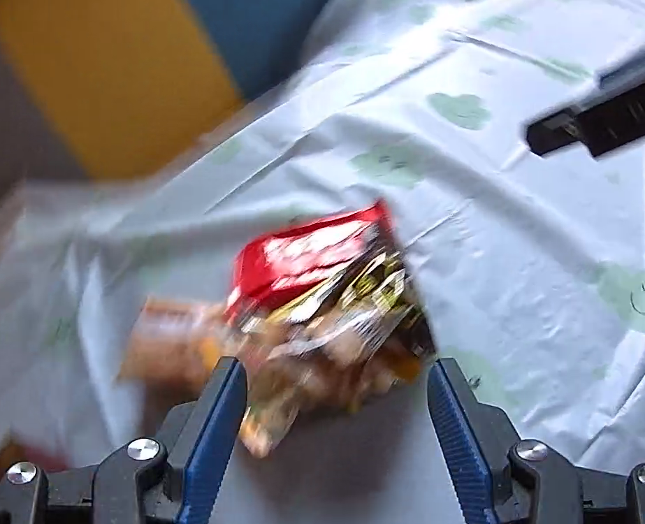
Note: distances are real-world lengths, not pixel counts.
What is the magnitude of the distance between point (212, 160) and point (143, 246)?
11.8 cm

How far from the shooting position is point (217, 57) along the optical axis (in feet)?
2.706

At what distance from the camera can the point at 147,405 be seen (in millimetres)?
266

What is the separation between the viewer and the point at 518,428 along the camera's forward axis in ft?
0.606

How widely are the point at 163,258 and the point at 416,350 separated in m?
0.225

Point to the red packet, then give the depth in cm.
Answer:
(312, 253), 27.9 cm

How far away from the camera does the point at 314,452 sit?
0.698 feet

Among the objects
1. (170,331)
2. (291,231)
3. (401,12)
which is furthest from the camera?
(401,12)

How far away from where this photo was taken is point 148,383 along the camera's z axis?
0.277 m

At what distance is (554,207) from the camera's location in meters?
0.255

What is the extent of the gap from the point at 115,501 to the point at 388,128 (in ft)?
1.129

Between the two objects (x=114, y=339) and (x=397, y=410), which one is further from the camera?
(x=114, y=339)

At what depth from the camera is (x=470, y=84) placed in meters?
0.363

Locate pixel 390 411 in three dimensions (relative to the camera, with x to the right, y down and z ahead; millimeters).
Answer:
(35, 79, 214)

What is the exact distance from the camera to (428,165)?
31.4 cm

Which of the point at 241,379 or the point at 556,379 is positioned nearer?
the point at 241,379

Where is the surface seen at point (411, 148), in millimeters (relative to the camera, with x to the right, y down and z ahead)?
(71, -91, 331)

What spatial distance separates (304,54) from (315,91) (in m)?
0.496
